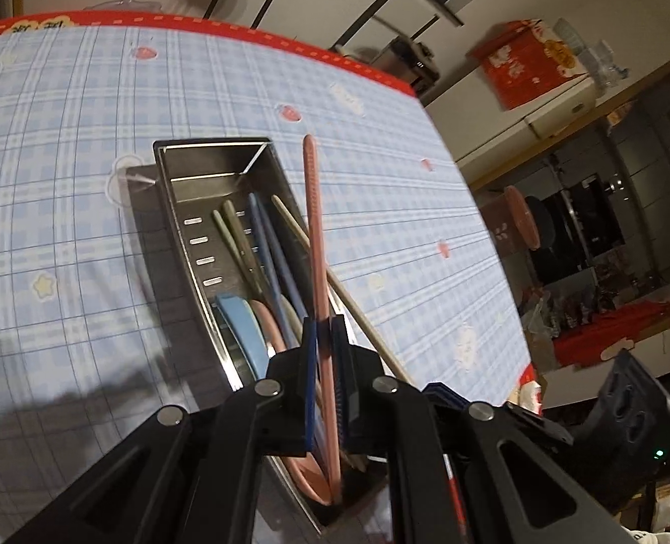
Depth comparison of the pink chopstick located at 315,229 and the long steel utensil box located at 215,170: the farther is the long steel utensil box.
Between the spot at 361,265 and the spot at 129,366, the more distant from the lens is the spot at 361,265.
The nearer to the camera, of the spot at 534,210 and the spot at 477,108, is the spot at 534,210.
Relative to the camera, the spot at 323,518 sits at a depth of 16.1 cm.
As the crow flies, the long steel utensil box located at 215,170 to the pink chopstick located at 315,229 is 13.9 cm.
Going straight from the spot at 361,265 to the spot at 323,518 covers 22.8 cm.
